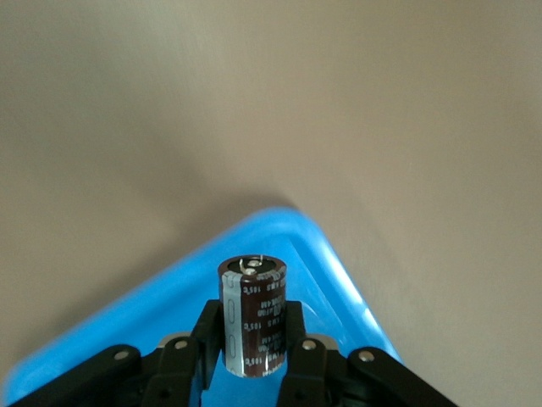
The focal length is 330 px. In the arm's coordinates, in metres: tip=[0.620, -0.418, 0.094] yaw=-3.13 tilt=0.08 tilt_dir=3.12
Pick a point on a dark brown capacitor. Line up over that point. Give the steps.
Dark brown capacitor: at (252, 312)
Going straight down, the gripper lands at: (253, 331)
Gap right in the image ≈ -0.001 m
Gap up in the image ≈ 0.022 m
Image right, in the arm's axes = (cos(yaw), sin(yaw)) = (cos(-3.13), sin(-3.13)) = (-1.000, -0.012)
Image up, in the arm's axes = (-sin(yaw), cos(yaw)) = (0.012, -1.000)
Move = gap right · image right + gap up · image up = -0.001 · (-1.000, -0.012) + 0.022 · (0.012, -1.000) = (0.001, -0.022) m
Target = tip + move = (0.620, -0.418) + (0.001, -0.022) = (0.621, -0.440) m
Length of the move = √(0.001² + (-0.022)²) = 0.022 m
Lined up before moving (within 0.02 m)? 0.022 ≥ 0.02, so no
